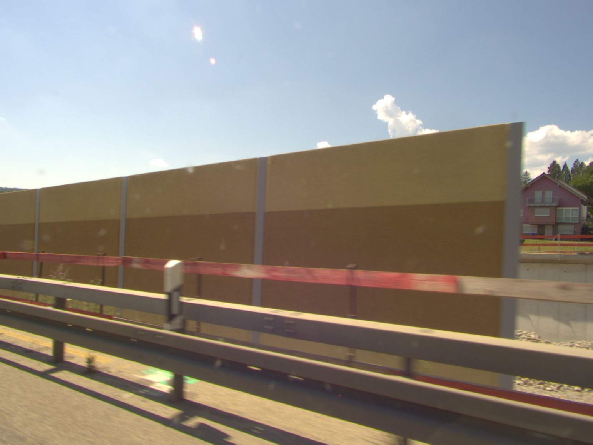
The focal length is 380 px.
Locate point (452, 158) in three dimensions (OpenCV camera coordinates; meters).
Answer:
(2.73, -1.09, 6.85)

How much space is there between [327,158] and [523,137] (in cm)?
343

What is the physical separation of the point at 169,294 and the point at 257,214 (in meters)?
3.48

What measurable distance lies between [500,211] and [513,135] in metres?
1.20

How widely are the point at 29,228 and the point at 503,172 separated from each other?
50.6ft

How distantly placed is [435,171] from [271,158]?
354 centimetres

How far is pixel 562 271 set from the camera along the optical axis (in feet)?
78.5

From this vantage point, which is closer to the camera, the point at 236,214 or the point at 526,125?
the point at 526,125

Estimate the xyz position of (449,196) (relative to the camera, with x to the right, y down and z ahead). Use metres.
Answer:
(2.69, -0.45, 6.86)

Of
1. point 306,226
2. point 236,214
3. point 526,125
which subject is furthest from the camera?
point 236,214

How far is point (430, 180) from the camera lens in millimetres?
7015

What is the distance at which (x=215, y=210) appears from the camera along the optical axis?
9.42 m

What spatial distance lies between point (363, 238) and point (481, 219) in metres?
2.08

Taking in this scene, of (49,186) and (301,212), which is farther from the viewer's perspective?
(49,186)

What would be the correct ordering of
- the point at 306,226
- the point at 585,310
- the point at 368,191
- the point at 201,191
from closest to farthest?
the point at 368,191 → the point at 306,226 → the point at 201,191 → the point at 585,310

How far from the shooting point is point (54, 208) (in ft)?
42.5

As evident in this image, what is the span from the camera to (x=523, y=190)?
6.36 m

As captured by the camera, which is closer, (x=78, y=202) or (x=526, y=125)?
(x=526, y=125)

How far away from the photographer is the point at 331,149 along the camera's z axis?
26.1 ft

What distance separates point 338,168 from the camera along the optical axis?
7842mm

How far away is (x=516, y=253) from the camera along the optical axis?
634 centimetres

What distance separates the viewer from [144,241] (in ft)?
34.9

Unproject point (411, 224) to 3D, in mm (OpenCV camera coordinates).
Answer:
(2115, 41, 7137)
